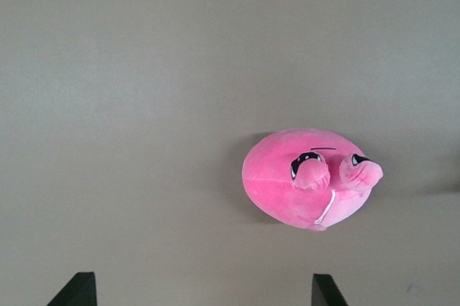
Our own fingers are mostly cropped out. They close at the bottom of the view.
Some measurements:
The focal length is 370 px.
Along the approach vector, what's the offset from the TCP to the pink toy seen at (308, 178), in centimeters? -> 26.9 cm
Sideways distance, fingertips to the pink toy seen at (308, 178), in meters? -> 0.106 m right
